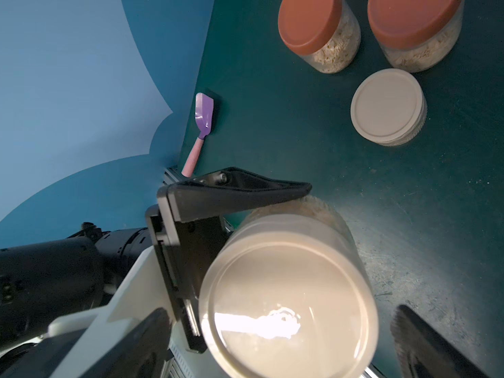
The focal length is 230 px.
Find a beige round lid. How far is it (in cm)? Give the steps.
Location: (287, 304)
Edge pixels: (200, 316), (376, 316)
Apparent size = 376 - 200 = 176 px
True size ≈ 7.5 cm
Depth = focal length * true size / apparent size = 230 * 7.5 / 176 = 9.8 cm
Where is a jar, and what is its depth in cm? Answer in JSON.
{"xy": [319, 24], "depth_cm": 27.5}
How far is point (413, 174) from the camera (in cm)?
32.3
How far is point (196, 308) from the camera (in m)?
0.143
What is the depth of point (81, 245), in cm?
17.4
